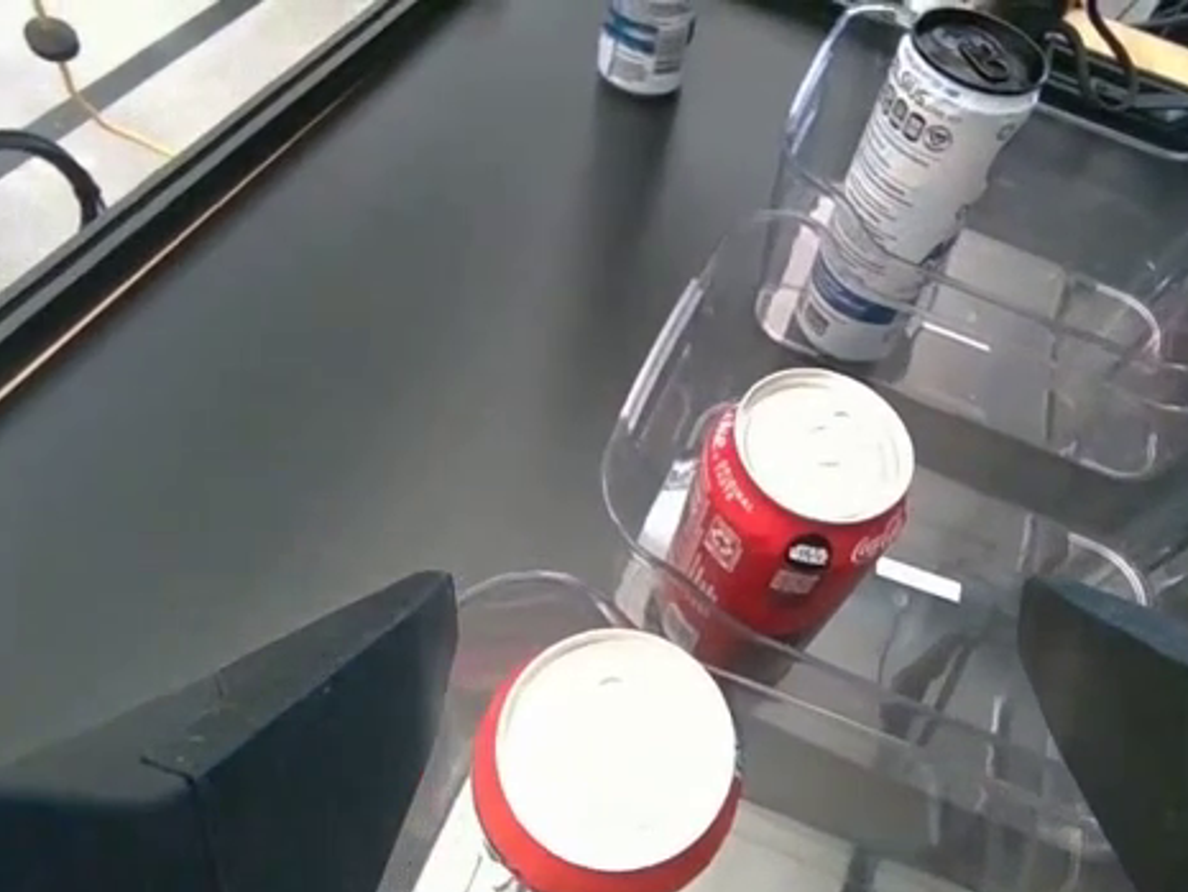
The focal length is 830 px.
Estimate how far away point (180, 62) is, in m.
1.714
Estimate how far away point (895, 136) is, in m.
0.333
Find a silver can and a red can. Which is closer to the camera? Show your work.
Silver can: at (645, 42), depth ~ 49.6 cm
Red can: at (798, 502), depth ~ 23.3 cm
Comparison: 23.3 < 49.6
Closer to the camera: red can
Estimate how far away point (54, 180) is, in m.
1.433
